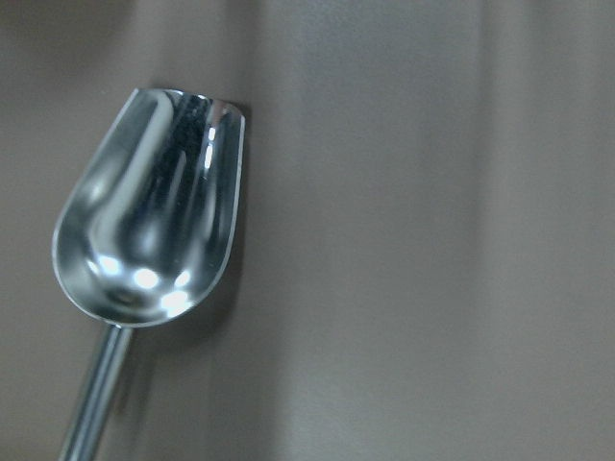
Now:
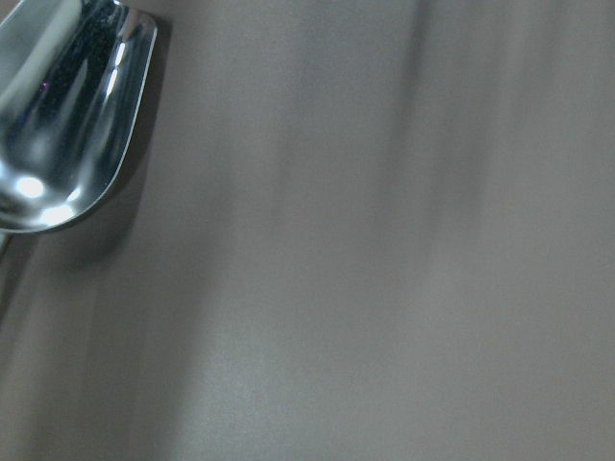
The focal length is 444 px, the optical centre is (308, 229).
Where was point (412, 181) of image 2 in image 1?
[543, 223]
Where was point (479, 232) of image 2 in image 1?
out of view
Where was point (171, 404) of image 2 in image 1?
out of view
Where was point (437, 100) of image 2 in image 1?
[553, 138]
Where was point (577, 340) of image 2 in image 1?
out of view
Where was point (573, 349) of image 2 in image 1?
out of view
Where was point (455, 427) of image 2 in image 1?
out of view
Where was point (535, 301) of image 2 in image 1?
out of view
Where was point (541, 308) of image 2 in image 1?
out of view
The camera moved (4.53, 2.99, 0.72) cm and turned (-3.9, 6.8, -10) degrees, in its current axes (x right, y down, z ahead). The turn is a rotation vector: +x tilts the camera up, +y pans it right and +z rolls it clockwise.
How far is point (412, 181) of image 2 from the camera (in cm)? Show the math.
In image 1: (543, 223)
Lens distortion: small
Corrected for the turn = (543, 223) rotated by (3.9, -6.8, 10) degrees = (480, 228)
Shift in x = 480 - 412 = 68 px
Pixels from centre = 480 - 308 = 172 px
Depth = (focal length · move right - pixels from centre · move ahead) / shift = (444 · 4.53 - 172 · 0.72) / 68 = (2011.32 - 123.84) / 68 = 1887.48 / 68 = 27.8 cm
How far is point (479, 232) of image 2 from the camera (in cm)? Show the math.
In image 1: out of view, so can't triangulate
Depth ≈ 28.3 cm
